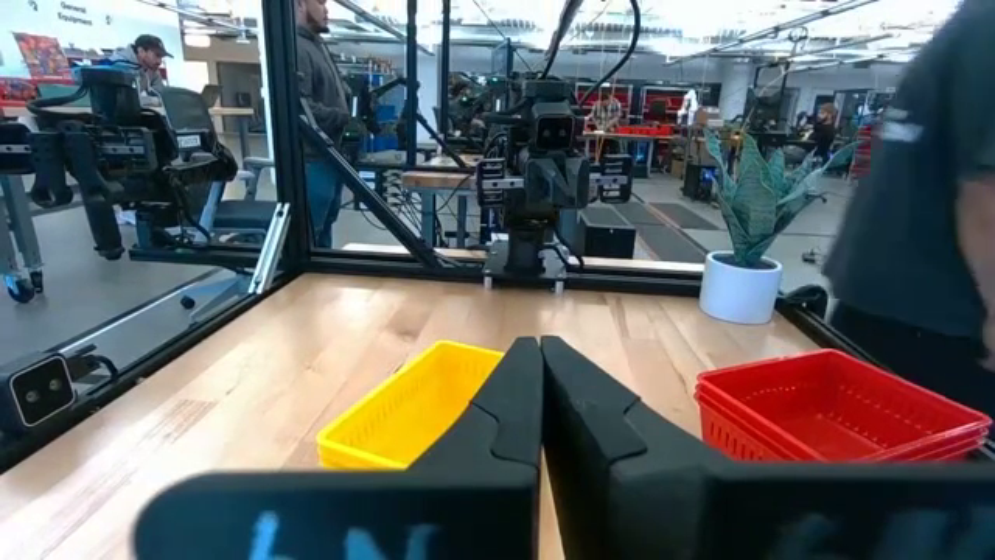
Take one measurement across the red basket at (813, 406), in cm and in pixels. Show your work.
Physical size: about 17.6 cm
Edges: (701, 406), (960, 406)
Size in pixels = 960 - 701 = 259 px
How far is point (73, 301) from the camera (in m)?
2.667
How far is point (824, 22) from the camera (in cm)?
422.2
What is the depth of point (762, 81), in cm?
441.8
